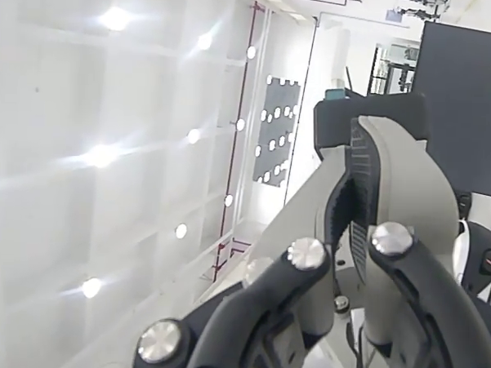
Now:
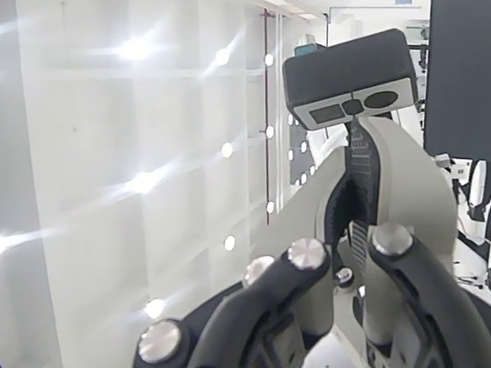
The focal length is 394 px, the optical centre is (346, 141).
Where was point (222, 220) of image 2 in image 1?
[176, 207]
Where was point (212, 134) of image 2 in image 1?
[180, 117]
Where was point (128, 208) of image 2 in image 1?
[80, 180]
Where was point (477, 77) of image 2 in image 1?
[454, 107]
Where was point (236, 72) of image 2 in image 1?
[216, 59]
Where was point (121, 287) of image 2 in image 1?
[61, 261]
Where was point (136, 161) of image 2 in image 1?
[98, 133]
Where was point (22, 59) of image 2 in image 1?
out of view
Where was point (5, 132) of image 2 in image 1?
out of view
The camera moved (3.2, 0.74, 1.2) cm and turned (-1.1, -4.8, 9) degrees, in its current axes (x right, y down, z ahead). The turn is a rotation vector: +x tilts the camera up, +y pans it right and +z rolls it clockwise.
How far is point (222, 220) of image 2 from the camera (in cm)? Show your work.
In image 1: (176, 207)
Lens distortion: too large to triangulate
Estimated depth ≈ 548.6 cm
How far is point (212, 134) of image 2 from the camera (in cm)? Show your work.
In image 1: (180, 117)
Lens distortion: too large to triangulate
Estimated depth ≈ 521.5 cm
